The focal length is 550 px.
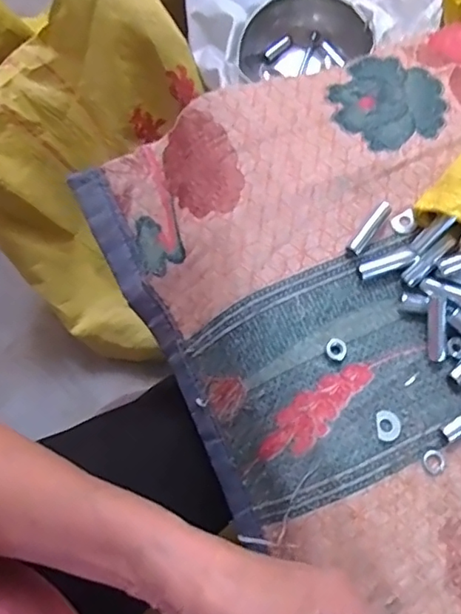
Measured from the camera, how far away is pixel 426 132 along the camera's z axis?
389 millimetres

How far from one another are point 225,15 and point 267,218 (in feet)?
1.200

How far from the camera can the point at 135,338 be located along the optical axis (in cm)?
79.5

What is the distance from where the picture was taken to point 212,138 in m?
0.396

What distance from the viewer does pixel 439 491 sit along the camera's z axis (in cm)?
33.7

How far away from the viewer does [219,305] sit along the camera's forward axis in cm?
37.9

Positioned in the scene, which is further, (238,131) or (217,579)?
(238,131)

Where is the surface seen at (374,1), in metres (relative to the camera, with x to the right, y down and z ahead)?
(0.165, -0.352, 0.601)

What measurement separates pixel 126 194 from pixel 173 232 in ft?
0.175

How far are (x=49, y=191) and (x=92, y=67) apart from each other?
16.9 centimetres

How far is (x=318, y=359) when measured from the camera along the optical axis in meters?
0.355

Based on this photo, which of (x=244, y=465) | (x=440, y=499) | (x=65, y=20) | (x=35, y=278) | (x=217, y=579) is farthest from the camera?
(x=35, y=278)

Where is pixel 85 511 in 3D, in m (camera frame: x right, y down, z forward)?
(-0.074, 0.104, 0.291)

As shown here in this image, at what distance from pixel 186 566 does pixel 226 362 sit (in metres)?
0.140

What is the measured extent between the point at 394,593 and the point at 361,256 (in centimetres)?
20.5

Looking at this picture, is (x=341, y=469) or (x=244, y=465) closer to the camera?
(x=341, y=469)

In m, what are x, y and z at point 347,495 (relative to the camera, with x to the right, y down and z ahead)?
(0.072, 0.114, 0.335)

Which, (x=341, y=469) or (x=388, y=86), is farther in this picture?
(x=388, y=86)

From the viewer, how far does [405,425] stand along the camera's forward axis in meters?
0.346

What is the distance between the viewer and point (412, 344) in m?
0.360

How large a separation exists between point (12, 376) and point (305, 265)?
606mm

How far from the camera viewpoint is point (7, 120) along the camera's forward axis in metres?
0.652

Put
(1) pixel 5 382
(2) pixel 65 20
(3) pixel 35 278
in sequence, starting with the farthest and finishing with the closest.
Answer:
(1) pixel 5 382 > (3) pixel 35 278 > (2) pixel 65 20
